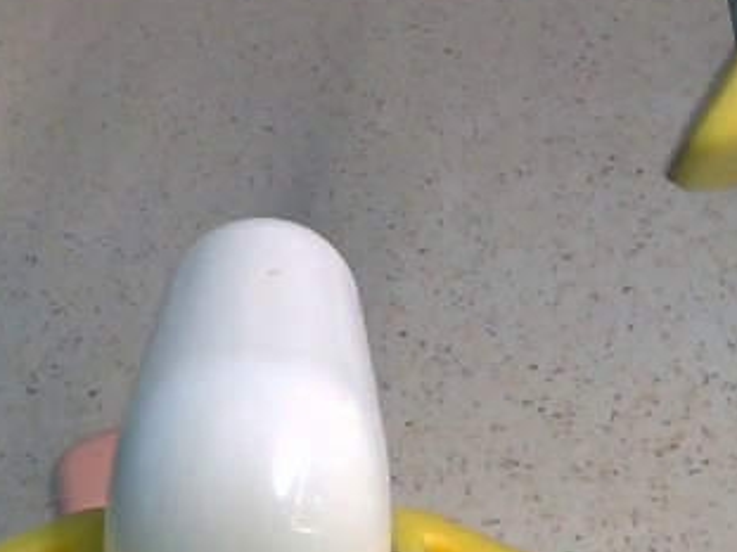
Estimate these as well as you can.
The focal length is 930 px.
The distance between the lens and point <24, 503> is thirty-eight centimetres.
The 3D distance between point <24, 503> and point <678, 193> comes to thirty-three centimetres.
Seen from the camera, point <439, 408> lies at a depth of thirty-nine centimetres.
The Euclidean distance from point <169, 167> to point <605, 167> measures twenty-three centimetres.
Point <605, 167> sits forty-eight centimetres from the camera.
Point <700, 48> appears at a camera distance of fifty-three centimetres.
